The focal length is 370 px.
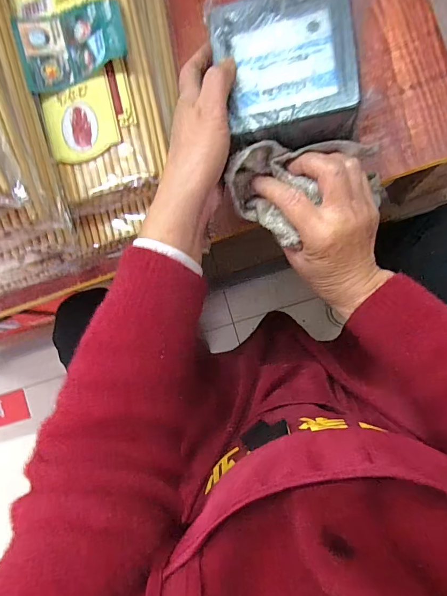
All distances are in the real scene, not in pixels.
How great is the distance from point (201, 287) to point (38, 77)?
243mm

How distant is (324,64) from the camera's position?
30.2 centimetres

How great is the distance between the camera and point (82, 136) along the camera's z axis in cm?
33.9

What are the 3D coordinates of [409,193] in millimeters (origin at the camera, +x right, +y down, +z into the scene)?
(371, -206, 777)

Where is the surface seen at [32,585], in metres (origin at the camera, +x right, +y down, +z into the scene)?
(-0.097, 0.146, 0.172)

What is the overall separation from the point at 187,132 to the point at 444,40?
30.0cm

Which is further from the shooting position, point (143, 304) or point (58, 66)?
point (58, 66)

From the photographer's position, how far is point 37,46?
34.7 cm

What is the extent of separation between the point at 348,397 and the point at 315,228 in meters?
0.26

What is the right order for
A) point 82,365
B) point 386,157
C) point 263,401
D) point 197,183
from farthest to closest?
1. point 263,401
2. point 386,157
3. point 197,183
4. point 82,365

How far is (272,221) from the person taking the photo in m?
0.33

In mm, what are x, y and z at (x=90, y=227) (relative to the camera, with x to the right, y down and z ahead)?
(-132, -69, 366)

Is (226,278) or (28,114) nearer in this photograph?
(28,114)

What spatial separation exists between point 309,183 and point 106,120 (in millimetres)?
187

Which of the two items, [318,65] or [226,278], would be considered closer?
[318,65]

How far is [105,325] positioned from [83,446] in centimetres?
8.4

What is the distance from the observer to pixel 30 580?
174 mm

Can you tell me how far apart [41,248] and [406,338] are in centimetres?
31.9

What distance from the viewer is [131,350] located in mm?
256

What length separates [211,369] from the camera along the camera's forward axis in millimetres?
557

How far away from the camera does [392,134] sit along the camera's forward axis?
402 mm

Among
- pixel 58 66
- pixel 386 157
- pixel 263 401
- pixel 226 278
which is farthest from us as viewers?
pixel 226 278

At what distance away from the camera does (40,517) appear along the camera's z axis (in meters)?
0.21
